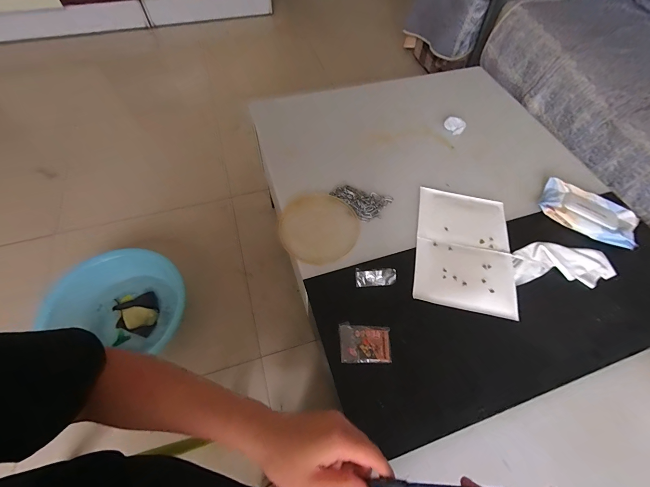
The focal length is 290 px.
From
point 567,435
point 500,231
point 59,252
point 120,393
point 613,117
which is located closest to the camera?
point 120,393

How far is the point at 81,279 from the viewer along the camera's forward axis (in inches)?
33.20

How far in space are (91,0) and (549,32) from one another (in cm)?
214.1

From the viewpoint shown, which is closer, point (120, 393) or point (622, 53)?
point (120, 393)

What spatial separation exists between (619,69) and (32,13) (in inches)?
97.19

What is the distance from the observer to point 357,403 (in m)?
0.422

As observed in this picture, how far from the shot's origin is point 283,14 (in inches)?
63.13

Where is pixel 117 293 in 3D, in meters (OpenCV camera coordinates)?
(-0.637, 0.153, 0.888)

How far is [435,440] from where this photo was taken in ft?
1.286

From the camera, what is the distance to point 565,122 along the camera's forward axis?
908 mm

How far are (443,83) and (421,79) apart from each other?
59 mm

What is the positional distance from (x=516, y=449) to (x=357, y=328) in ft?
0.826

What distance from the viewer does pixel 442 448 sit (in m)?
0.384

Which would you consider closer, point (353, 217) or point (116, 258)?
point (353, 217)

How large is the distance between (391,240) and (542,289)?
10.55 inches

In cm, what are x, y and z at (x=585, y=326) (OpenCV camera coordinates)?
(42.3, 13.4, 47.0)

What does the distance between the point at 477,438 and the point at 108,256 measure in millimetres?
1006

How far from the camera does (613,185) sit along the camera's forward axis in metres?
0.809

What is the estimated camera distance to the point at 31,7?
1.532m

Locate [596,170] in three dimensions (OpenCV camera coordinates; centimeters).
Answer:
(78.8, -21.3, 84.0)

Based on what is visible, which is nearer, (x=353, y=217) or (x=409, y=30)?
(x=353, y=217)

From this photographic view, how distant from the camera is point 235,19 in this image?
1.594 metres

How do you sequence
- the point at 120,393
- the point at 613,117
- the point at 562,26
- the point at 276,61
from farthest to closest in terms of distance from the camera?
the point at 276,61 > the point at 562,26 > the point at 613,117 > the point at 120,393
